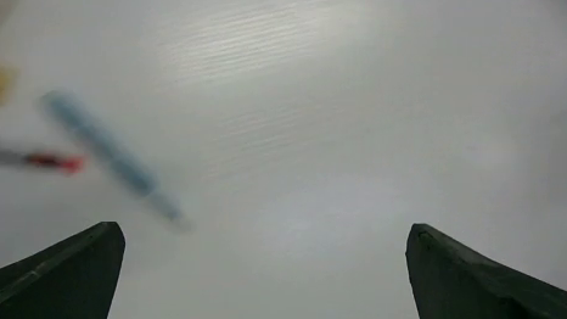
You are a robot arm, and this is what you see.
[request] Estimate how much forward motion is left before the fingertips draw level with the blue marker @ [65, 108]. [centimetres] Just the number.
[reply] 12.1
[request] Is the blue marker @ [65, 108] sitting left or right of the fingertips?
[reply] left
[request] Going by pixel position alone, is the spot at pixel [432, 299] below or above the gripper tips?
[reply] below
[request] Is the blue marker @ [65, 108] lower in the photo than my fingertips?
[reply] no
